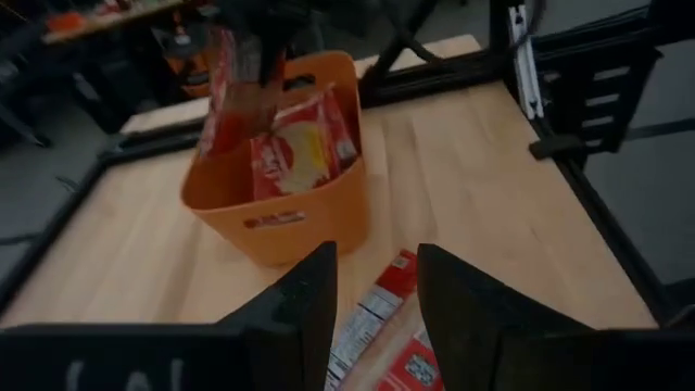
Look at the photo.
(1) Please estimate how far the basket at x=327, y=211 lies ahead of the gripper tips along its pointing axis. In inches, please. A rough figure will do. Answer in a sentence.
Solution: Ignoring sideways offset, the basket at x=327, y=211 is ahead of the fingertips along the approach axis by 9 in.
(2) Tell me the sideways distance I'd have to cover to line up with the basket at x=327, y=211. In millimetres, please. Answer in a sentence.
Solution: Seen from the wrist camera, the basket at x=327, y=211 is offset from the fingertips by 33 mm to the left.
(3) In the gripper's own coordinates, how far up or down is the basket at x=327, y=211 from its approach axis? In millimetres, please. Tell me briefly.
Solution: Move the gripper 72 mm down.
